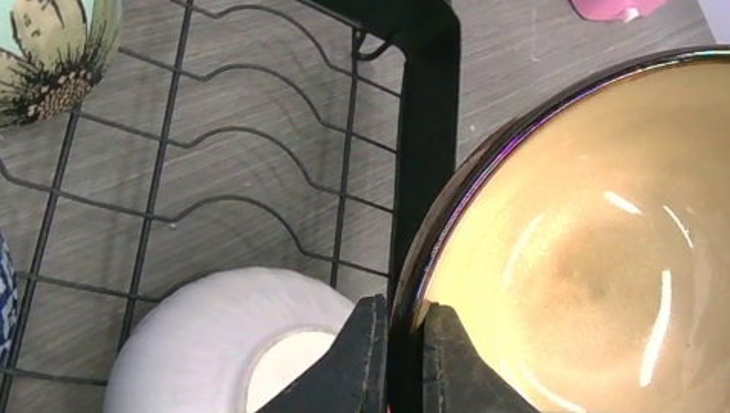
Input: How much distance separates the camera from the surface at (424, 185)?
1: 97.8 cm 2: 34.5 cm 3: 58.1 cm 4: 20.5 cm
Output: 2
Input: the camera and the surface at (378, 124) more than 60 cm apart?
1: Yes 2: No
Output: 2
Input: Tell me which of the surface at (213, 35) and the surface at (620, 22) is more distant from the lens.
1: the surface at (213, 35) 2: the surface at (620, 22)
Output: 2
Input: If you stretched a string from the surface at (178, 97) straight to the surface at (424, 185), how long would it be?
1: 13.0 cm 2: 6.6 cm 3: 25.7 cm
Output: 1
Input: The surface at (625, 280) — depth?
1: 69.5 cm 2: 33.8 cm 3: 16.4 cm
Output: 3
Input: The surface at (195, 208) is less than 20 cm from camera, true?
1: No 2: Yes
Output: 1
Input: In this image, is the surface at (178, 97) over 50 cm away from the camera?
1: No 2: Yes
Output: 1
